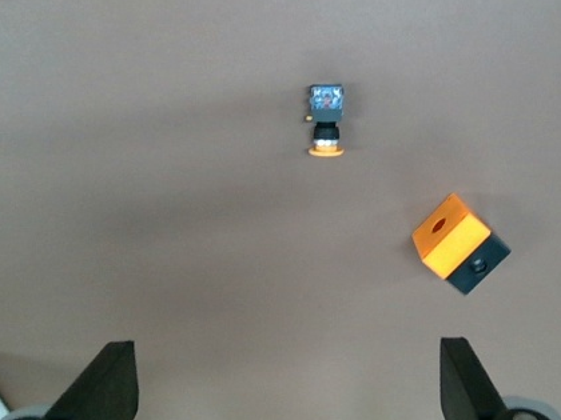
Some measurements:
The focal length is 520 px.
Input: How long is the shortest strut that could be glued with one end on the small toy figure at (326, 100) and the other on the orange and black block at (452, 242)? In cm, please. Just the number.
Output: 13
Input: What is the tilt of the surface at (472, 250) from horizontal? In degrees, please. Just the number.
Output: 2
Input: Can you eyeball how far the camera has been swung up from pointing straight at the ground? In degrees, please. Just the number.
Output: 21
